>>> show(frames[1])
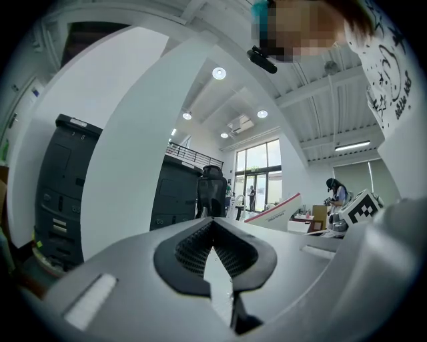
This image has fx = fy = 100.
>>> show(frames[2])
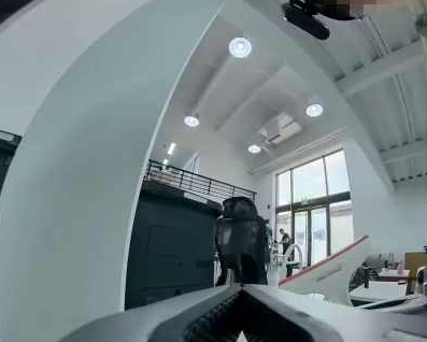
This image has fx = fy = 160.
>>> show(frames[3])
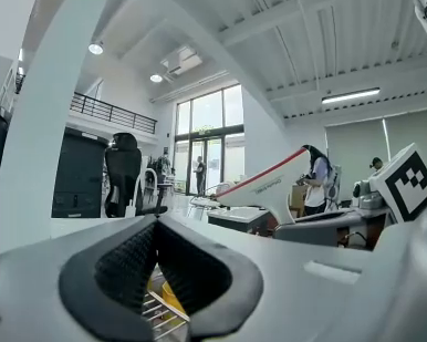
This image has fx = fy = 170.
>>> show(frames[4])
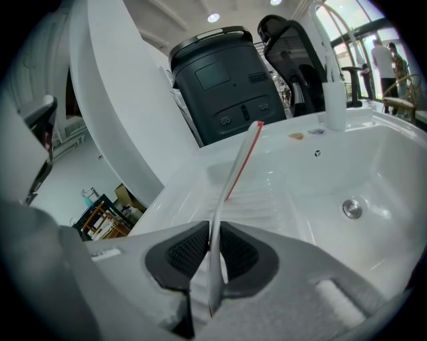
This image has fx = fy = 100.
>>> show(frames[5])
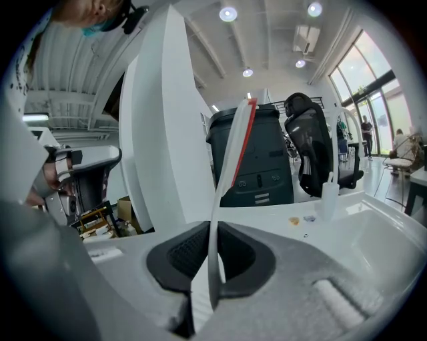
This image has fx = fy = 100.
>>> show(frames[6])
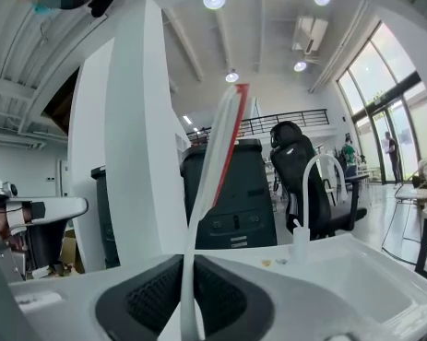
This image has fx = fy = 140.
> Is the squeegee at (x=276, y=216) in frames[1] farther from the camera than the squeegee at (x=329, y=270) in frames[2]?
Yep.
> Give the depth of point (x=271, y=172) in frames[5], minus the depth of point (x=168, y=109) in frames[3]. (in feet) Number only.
-20.9
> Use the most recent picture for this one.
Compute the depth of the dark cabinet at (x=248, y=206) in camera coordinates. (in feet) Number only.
2.6
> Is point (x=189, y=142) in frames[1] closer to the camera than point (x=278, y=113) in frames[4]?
Nope.
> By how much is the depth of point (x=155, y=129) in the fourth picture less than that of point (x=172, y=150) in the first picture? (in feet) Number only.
17.7
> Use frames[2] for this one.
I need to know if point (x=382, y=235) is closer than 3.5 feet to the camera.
Nope.
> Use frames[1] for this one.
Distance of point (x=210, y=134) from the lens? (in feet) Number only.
23.4
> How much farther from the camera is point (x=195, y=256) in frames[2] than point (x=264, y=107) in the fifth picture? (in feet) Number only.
0.6
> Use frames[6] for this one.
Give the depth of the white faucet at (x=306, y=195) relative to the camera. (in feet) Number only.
1.3
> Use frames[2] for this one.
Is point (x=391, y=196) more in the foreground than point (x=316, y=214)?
Yep.
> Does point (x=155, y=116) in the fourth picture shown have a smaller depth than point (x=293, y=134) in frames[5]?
Yep.
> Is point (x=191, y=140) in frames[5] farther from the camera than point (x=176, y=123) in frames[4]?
Yep.
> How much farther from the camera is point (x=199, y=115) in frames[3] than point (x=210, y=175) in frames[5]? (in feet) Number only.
19.9
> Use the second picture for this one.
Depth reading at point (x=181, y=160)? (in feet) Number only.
21.6
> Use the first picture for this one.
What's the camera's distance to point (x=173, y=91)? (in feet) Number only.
1.1
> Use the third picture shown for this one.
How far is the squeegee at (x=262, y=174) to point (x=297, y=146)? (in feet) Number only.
16.6
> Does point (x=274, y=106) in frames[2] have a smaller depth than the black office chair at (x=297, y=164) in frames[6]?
Nope.
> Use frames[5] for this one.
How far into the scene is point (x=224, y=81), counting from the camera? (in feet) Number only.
14.2
